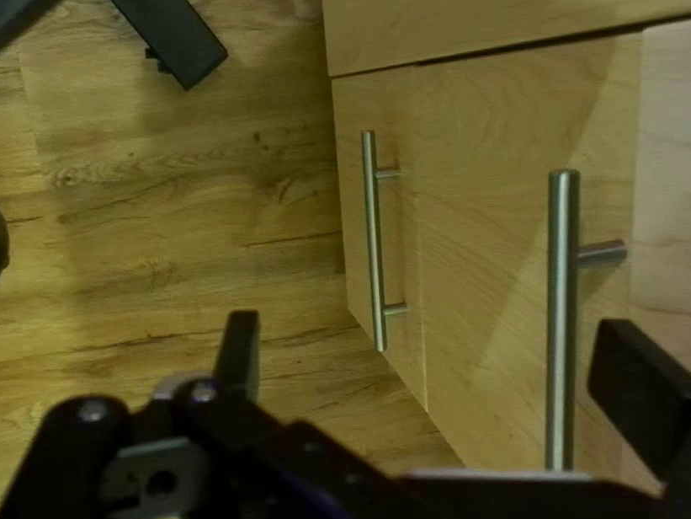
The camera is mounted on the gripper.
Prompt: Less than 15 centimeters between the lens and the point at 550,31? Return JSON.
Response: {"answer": false}

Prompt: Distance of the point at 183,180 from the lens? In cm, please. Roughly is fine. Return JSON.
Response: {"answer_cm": 82}

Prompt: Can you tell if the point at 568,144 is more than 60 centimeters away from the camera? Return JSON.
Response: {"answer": false}

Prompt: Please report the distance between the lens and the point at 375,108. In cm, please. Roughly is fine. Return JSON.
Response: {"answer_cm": 65}

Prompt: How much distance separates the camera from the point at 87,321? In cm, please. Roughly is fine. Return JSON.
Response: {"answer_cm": 85}

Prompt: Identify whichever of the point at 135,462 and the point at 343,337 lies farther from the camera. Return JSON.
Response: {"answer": "point at 343,337"}

